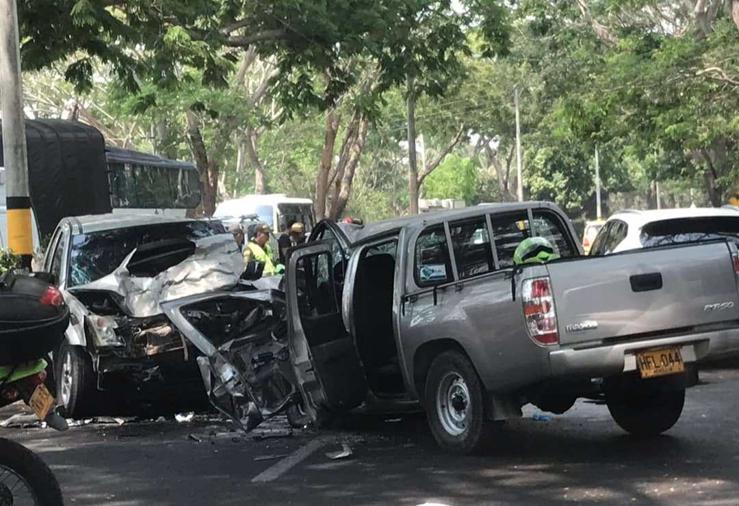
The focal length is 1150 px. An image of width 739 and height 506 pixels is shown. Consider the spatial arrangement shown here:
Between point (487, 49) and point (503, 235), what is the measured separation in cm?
966

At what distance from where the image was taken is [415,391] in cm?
828

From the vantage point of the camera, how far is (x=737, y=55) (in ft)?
68.5

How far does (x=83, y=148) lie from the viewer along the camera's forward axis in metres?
21.5

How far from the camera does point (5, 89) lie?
1213cm

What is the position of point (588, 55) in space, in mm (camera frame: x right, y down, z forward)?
(5800, -5237, 30453)

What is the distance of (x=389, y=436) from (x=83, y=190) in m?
13.7

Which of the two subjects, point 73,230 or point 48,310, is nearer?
point 48,310

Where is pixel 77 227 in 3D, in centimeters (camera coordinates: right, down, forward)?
(-291, -26, 1145)

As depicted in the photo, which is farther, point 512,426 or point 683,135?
point 683,135

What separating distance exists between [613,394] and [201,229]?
5.20 meters

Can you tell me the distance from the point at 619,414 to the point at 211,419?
12.1 ft

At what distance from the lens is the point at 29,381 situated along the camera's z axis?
5551 mm

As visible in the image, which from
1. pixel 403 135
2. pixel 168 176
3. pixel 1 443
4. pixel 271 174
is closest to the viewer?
pixel 1 443

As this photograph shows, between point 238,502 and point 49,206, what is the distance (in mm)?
14812

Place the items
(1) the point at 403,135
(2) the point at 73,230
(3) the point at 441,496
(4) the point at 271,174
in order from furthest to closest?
1. (4) the point at 271,174
2. (1) the point at 403,135
3. (2) the point at 73,230
4. (3) the point at 441,496

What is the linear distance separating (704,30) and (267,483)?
19629 mm

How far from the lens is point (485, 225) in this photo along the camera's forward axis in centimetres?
862

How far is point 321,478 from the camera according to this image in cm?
741

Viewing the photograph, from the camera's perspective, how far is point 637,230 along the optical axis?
480 inches

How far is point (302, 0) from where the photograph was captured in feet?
47.3

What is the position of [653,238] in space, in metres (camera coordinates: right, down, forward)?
(3.01, -0.16, 12.15)

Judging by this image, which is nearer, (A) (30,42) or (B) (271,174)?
(A) (30,42)
